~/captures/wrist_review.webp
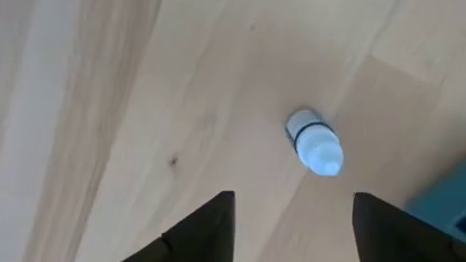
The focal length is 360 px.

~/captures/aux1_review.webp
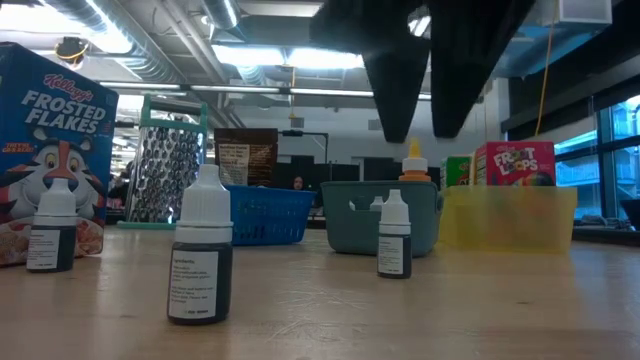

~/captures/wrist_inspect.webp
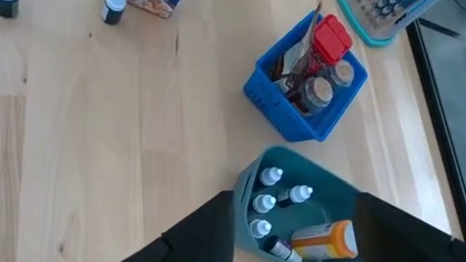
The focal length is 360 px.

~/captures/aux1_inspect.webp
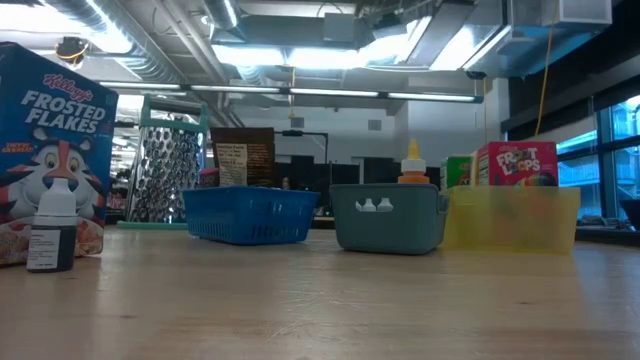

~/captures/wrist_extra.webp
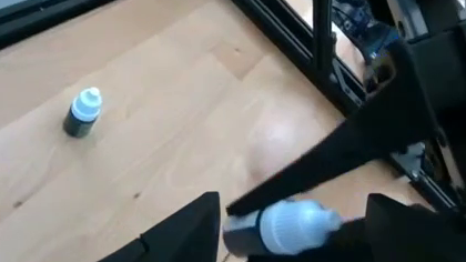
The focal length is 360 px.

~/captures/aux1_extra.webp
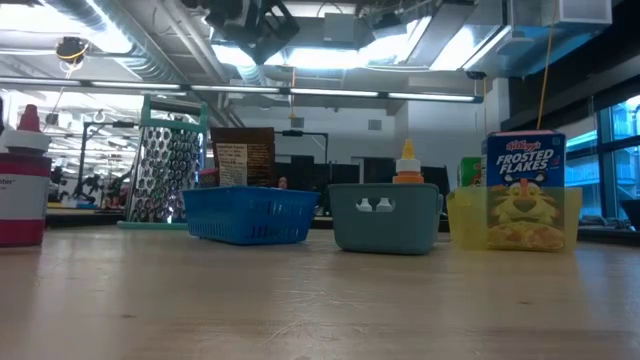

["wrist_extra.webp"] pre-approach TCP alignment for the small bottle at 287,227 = 0.3 centimetres left / 0.9 centimetres down
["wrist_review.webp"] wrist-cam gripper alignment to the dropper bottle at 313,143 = 0.9 centimetres right / 0.7 centimetres up
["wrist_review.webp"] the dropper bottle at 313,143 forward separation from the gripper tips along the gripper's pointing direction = 3.9 centimetres
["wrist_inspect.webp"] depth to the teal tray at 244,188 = 34.9 centimetres
